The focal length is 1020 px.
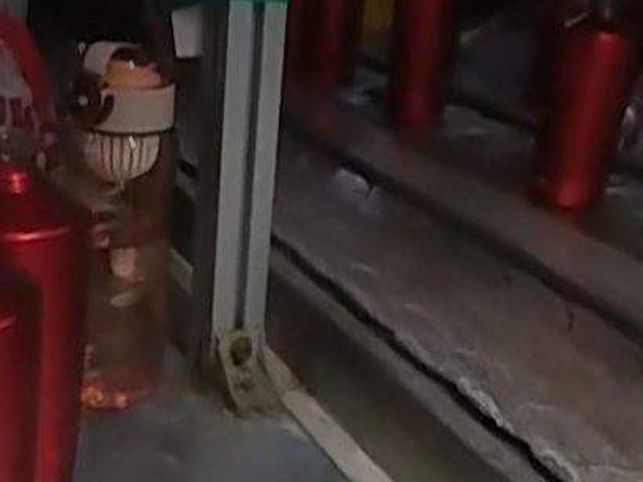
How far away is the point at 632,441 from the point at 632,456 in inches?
0.75

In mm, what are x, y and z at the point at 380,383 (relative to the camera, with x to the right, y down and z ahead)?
(44, 107, 772)

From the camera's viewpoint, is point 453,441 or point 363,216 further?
point 363,216

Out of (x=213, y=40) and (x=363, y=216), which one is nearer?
(x=213, y=40)

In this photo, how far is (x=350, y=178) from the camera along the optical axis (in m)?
1.190

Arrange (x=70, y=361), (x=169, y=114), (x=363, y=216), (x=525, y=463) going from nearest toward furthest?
(x=70, y=361), (x=525, y=463), (x=169, y=114), (x=363, y=216)

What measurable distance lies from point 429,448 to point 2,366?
1.283 feet

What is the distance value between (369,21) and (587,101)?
2.688 ft

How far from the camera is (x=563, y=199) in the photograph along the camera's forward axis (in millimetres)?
1164

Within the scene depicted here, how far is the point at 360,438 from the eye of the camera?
797mm

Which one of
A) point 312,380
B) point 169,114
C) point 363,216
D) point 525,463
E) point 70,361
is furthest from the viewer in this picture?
point 363,216

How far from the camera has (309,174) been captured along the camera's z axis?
1.165 metres

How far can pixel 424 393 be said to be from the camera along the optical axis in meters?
0.718

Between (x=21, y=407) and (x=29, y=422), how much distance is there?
0.010 metres

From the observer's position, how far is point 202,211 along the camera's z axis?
0.790 m

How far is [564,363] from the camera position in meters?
0.795

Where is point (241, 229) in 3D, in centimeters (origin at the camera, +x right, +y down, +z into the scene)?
(-5.8, -0.9, 73.7)

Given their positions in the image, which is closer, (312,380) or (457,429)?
(457,429)

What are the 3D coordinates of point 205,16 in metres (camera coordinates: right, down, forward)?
(-0.085, -0.166, 0.742)

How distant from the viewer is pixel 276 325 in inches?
31.90

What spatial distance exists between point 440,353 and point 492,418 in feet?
0.366

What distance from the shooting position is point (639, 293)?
2.987 ft

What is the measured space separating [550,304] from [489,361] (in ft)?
0.451
